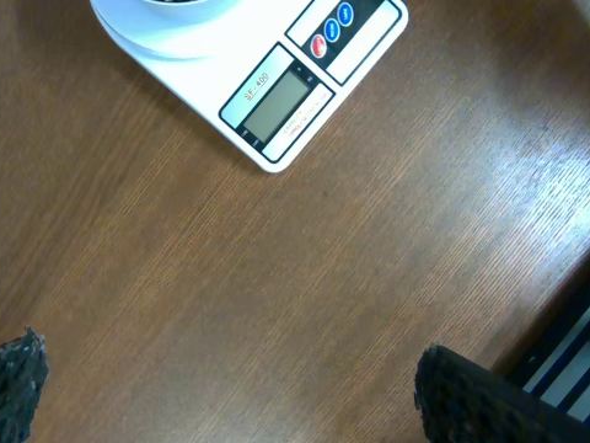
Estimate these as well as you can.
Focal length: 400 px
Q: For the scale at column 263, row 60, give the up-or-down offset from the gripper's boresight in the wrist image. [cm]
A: 5.1 centimeters up
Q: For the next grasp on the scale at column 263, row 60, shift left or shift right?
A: right
